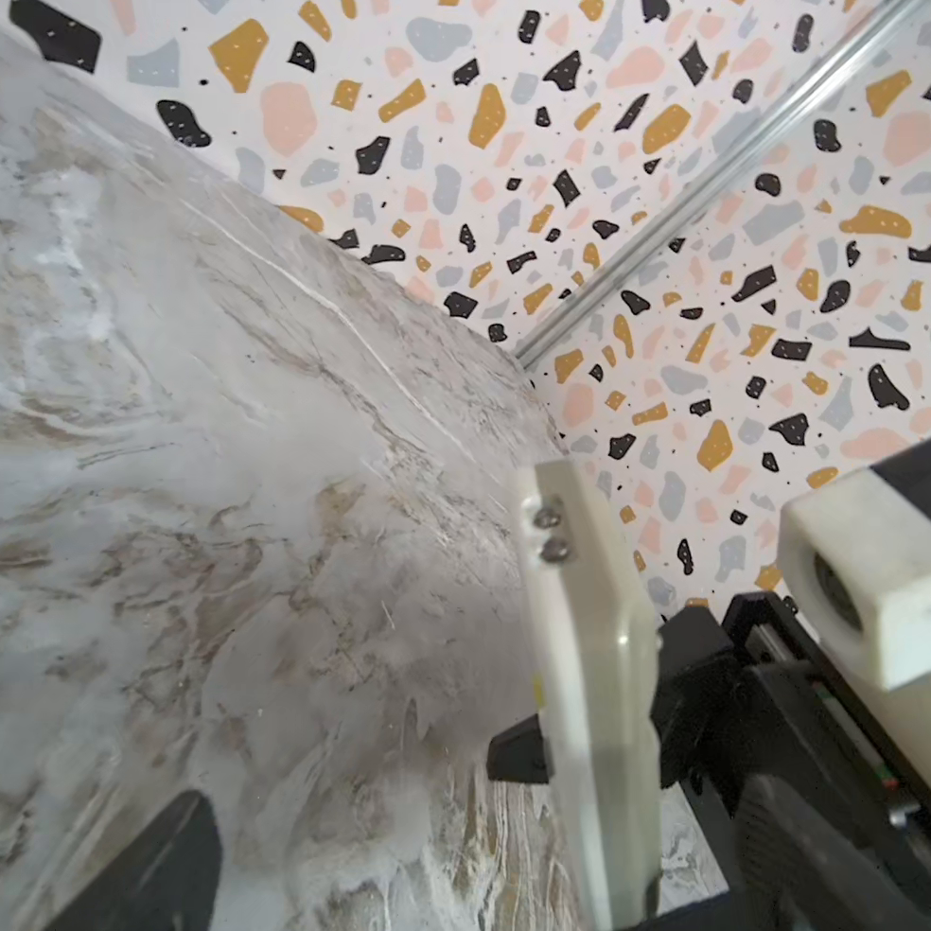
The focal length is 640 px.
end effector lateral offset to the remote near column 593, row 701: Right: 2.0 cm
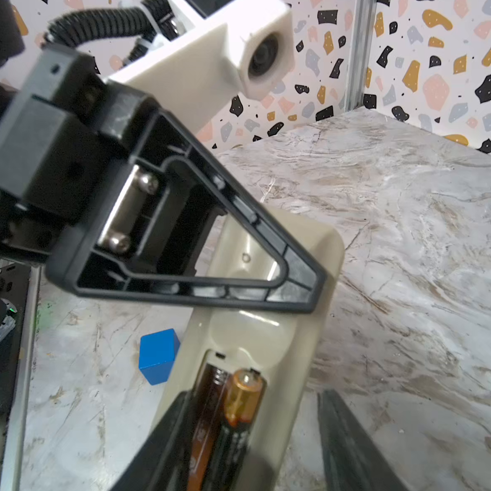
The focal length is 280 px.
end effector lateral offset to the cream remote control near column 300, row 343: Right: 1.7 cm
